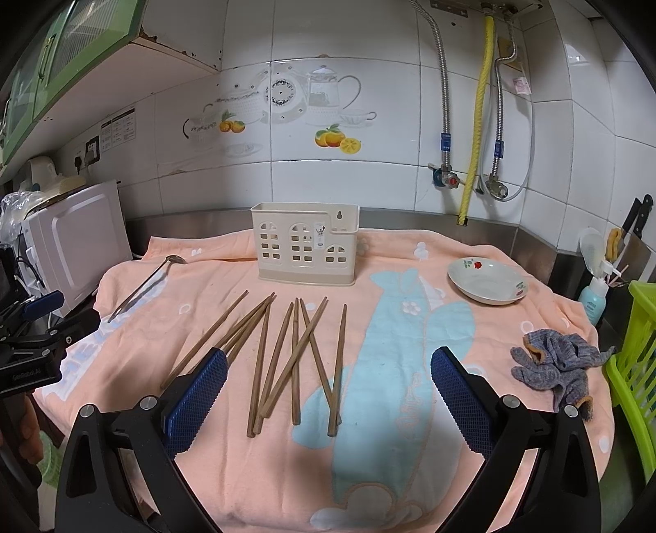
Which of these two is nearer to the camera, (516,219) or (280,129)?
(280,129)

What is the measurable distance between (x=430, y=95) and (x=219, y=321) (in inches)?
24.34

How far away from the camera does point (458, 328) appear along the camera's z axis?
358 millimetres

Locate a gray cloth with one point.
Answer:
(557, 364)

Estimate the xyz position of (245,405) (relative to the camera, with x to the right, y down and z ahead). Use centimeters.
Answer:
(-9.1, 14.1, 24.6)

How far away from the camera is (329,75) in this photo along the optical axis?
412mm

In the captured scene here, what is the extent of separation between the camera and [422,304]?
42.4 cm

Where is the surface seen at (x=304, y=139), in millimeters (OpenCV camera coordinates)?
(-49, -304, 488)

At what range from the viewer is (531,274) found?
18.65 inches

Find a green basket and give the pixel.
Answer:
(633, 369)

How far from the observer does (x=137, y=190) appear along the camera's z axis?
54.4cm

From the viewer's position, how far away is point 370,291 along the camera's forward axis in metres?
0.463

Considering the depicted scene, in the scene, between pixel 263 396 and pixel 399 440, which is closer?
pixel 399 440

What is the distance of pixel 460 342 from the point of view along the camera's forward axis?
32.8 centimetres

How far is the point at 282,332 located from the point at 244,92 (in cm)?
51.8

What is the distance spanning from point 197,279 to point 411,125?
1.879 feet

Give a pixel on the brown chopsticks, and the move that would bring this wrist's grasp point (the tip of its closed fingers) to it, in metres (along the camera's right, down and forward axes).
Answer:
(295,364), offset (-0.041, 0.070, 0.171)

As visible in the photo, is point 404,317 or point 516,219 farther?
point 516,219

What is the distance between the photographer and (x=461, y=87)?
0.389 meters

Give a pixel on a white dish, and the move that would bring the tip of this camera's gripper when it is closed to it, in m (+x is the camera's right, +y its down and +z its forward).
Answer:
(485,281), offset (0.344, -0.031, 0.343)

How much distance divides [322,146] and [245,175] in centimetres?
19.0
